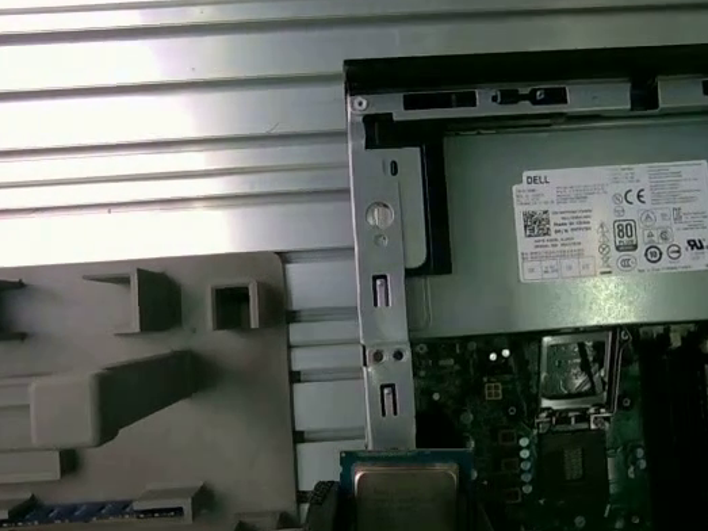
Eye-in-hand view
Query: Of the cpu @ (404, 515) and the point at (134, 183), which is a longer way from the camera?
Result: point at (134, 183)
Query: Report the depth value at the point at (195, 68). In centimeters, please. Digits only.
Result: 37.3
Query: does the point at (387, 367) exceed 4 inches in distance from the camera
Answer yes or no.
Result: Yes.
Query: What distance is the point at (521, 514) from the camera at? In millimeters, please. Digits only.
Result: 329
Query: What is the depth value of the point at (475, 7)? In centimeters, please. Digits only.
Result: 37.4
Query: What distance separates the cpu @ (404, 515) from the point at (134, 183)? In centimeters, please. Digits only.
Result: 30.4
